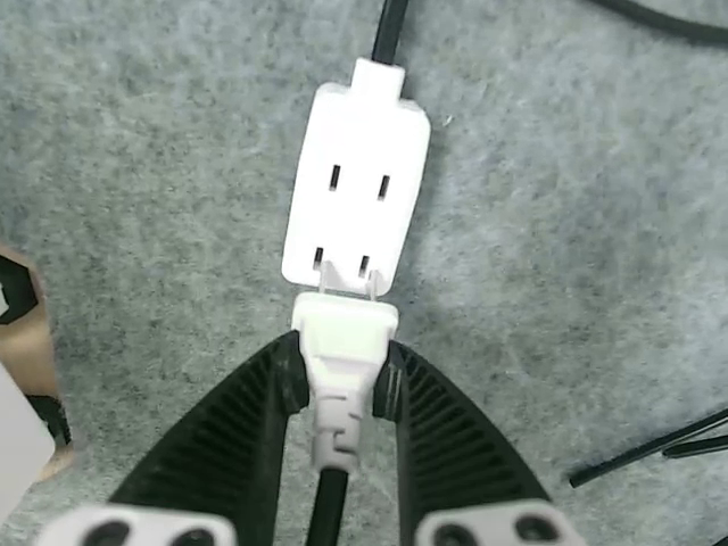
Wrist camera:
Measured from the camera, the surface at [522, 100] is 13.3 cm away.
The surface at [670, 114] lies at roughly 13.3 cm from the camera.
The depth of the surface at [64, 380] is 17.2 cm.
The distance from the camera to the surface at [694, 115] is 13.3 cm.
